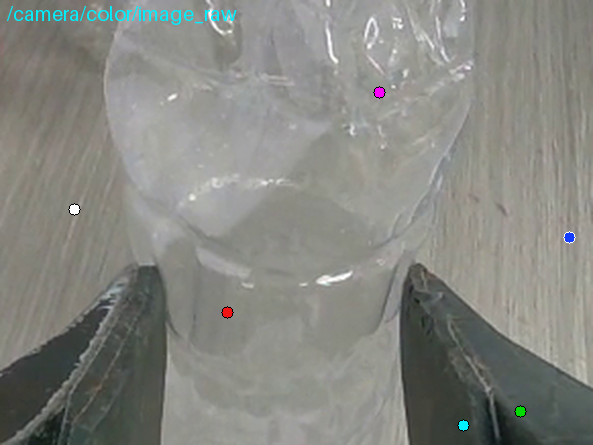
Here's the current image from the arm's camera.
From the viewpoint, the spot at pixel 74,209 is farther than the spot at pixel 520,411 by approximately 0.32 m.
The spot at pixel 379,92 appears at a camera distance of 0.12 m.
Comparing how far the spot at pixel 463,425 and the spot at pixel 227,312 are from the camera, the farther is the spot at pixel 227,312.
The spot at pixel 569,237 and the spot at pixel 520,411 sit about 0.35 m from each other.
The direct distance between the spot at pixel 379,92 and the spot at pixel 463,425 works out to 0.05 m.
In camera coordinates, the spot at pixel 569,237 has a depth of 0.41 m.
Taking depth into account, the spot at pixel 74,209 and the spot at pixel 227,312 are 0.28 m apart.
